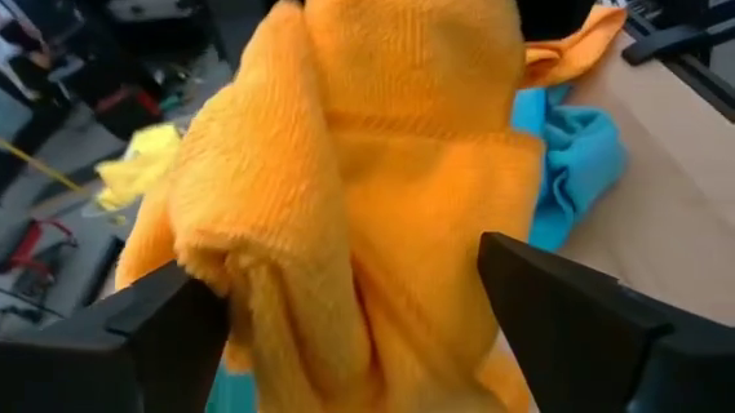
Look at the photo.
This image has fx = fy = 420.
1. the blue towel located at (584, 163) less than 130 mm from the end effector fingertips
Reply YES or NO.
NO
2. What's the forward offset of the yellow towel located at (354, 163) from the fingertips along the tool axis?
roughly 12 mm
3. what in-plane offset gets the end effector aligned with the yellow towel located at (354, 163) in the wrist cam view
left 2 mm; up 22 mm
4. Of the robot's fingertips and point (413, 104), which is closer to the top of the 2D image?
point (413, 104)
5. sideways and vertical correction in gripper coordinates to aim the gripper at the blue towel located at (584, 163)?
right 173 mm; down 31 mm
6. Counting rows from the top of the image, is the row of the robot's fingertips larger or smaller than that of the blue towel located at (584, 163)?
larger
